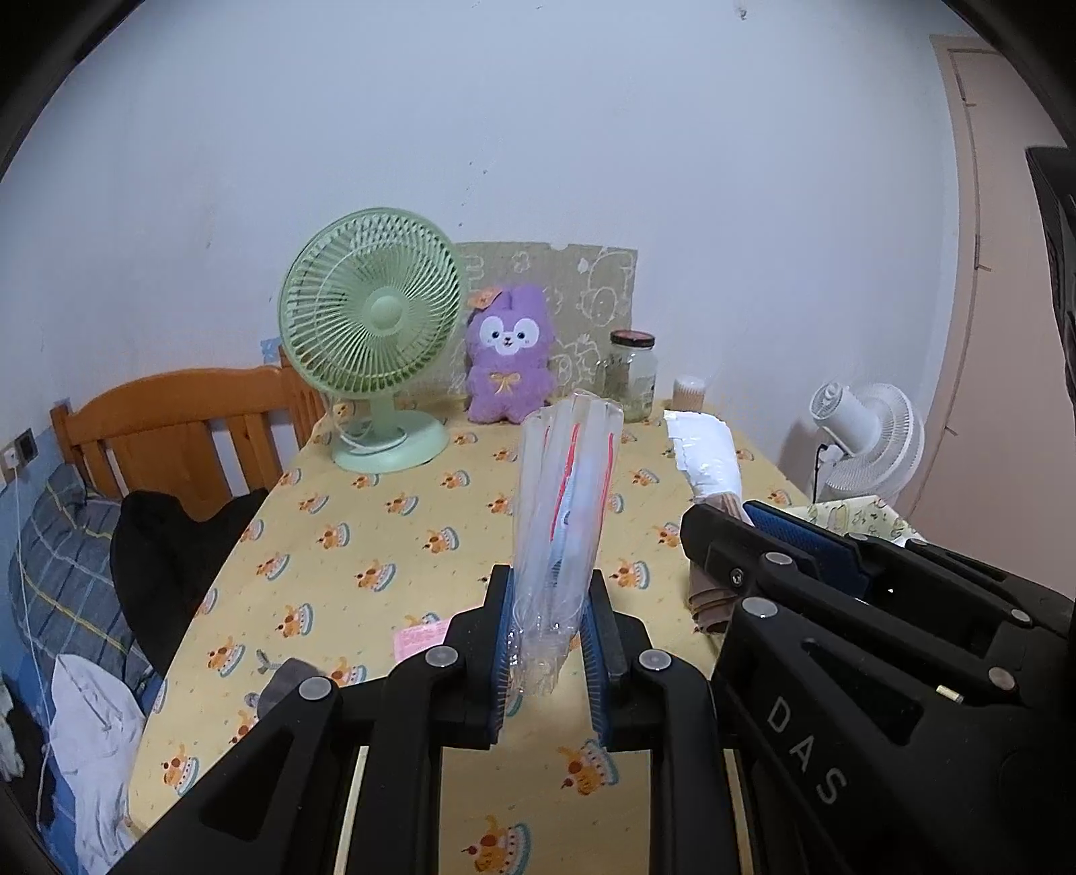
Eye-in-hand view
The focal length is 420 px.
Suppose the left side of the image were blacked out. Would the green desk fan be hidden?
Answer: Yes.
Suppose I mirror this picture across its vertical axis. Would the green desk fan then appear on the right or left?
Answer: Right.
